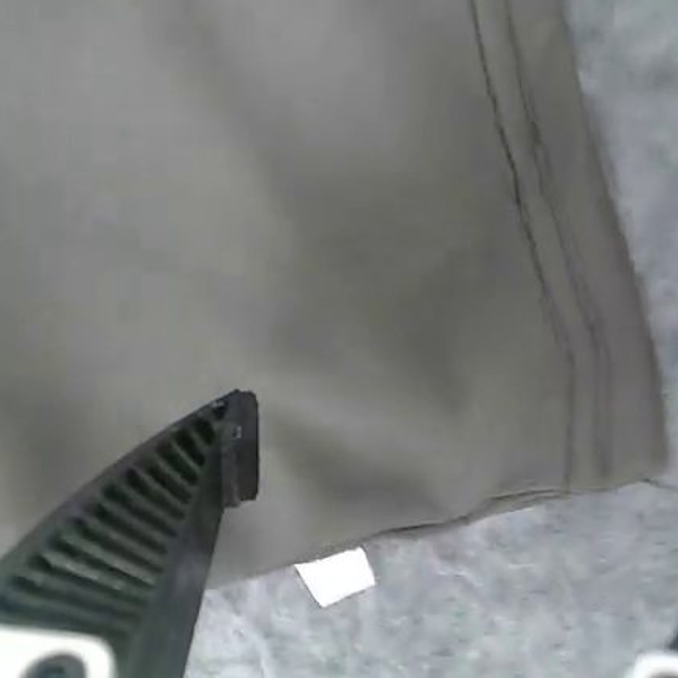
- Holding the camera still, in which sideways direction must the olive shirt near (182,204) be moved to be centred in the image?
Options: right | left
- right
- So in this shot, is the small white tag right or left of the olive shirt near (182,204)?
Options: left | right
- right
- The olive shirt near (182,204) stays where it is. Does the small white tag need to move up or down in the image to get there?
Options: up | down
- up
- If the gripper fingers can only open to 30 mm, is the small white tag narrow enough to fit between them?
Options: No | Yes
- Yes
